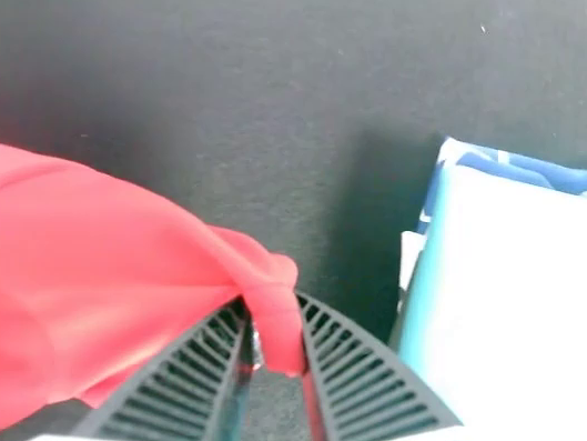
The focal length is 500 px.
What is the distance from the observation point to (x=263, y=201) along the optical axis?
26.5 cm

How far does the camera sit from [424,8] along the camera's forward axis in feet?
0.95

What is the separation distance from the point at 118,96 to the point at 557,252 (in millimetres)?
224

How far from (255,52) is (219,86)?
0.03 metres

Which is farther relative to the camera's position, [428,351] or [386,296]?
[386,296]

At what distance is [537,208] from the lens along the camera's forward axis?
8.10 inches

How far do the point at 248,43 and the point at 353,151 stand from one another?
0.08m

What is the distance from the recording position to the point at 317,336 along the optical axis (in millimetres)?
114

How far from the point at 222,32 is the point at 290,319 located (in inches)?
8.13

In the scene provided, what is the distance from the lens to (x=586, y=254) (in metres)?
0.20

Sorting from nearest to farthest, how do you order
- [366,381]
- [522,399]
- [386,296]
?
[366,381] → [522,399] → [386,296]

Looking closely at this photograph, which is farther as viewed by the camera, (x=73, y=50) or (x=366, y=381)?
(x=73, y=50)

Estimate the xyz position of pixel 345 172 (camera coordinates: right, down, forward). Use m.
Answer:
(0.028, -0.026, 0.271)

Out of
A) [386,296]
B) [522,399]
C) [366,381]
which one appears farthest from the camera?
[386,296]

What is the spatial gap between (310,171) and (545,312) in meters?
0.13

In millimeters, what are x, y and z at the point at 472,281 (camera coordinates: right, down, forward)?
(70, 24, 197)

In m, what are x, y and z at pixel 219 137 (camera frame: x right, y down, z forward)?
(-0.040, -0.045, 0.269)

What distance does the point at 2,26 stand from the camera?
0.888ft

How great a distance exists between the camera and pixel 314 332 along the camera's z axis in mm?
117

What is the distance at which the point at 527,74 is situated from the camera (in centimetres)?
28.7

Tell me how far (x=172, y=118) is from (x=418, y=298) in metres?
0.16

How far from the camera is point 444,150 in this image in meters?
0.27

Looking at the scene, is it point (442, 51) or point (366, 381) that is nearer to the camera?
point (366, 381)
